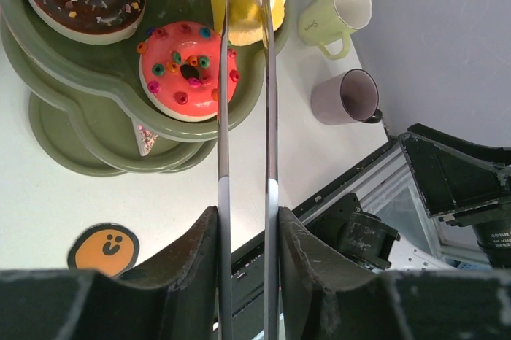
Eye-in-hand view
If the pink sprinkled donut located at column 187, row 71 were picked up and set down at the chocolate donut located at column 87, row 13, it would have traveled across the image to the left.
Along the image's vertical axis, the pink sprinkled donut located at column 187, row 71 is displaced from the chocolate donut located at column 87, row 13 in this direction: down.
